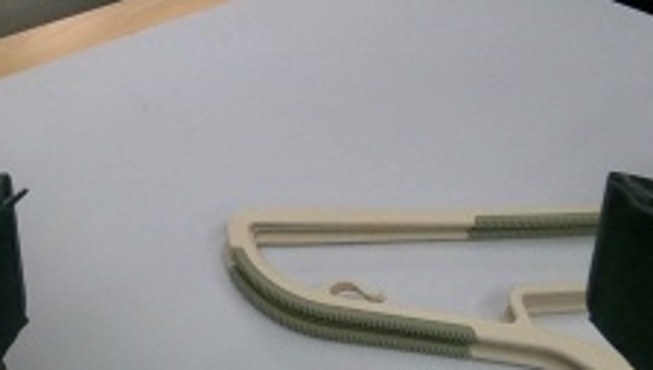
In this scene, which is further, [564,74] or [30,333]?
[564,74]

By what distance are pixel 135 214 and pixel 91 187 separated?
3.5 centimetres

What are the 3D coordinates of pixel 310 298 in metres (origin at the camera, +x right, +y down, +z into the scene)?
(-0.009, 0.055, 0.311)

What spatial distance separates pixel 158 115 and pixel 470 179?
208mm

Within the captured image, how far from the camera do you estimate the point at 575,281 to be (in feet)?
1.139

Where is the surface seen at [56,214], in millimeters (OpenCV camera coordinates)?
(-153, 17, 344)

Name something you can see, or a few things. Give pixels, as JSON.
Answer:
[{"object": "hanger", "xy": [351, 319]}]

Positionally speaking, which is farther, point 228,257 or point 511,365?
point 228,257

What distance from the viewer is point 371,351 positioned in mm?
303

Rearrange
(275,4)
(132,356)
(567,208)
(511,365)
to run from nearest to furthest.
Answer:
(132,356), (511,365), (567,208), (275,4)

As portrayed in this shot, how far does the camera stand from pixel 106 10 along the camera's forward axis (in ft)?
1.864

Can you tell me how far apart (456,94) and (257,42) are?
6.33 inches

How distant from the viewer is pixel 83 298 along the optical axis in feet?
0.992

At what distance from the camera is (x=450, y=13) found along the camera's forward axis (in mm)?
577

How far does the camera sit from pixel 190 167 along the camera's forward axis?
1.268 feet

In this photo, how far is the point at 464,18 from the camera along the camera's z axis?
0.573 metres

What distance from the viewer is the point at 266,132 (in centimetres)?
42.0

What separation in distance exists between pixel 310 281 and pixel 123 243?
102 mm
